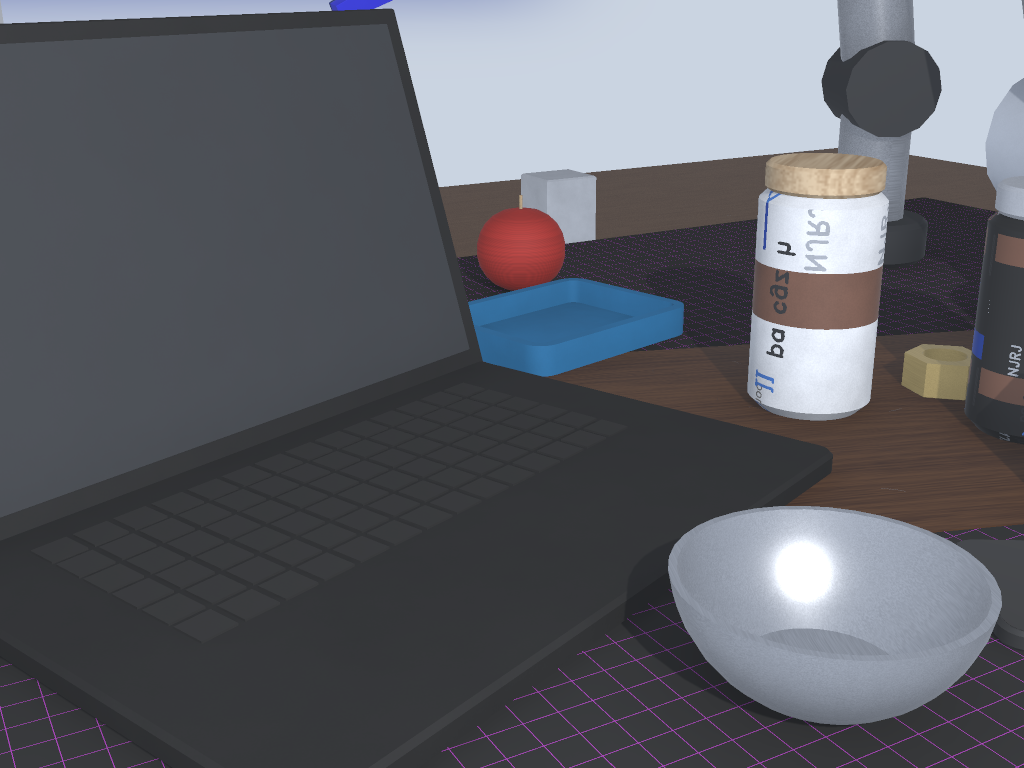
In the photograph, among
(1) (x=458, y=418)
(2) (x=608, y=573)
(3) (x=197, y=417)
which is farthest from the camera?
(1) (x=458, y=418)

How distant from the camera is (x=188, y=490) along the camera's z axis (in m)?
0.54

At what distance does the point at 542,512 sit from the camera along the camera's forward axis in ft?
1.68

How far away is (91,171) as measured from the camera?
53.6 centimetres

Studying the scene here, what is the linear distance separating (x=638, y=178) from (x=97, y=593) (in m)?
5.46

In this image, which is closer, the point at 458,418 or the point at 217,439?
the point at 217,439

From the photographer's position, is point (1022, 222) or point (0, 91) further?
point (1022, 222)

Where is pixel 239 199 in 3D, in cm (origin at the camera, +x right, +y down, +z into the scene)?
(-13.5, -9.2, 59.4)

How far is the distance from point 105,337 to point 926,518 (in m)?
0.38

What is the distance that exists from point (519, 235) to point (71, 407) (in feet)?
1.41

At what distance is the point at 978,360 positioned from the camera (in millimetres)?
619

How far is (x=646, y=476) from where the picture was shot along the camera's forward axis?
548mm

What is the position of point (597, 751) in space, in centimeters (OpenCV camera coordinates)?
(2.7, 11.6, 37.6)

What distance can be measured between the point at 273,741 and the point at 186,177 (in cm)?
30.8

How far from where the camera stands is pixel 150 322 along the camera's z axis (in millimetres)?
551

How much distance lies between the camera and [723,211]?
4.94 meters

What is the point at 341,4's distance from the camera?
91.1 cm
